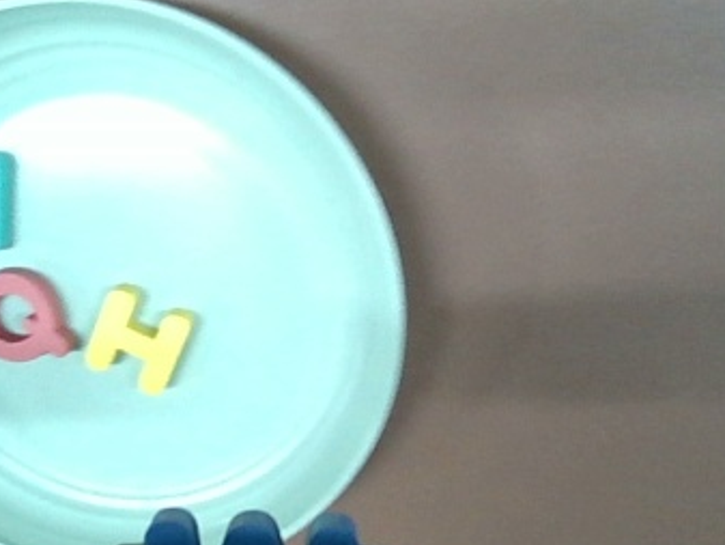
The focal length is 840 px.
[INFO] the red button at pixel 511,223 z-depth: No red button in this image.
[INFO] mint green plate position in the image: 297,162
